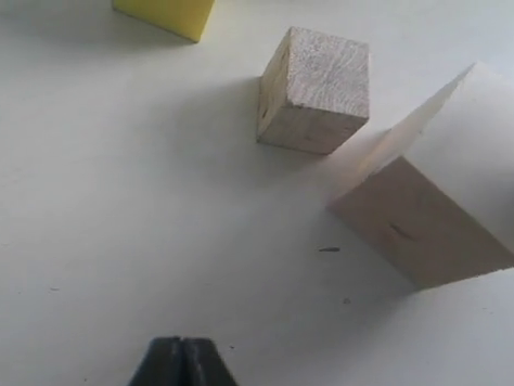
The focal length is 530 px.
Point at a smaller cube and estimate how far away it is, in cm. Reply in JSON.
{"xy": [316, 87], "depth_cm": 29.3}
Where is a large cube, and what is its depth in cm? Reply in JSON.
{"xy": [445, 195], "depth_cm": 25.6}
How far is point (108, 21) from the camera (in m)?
0.34
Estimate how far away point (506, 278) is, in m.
0.35
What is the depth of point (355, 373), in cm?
31.0
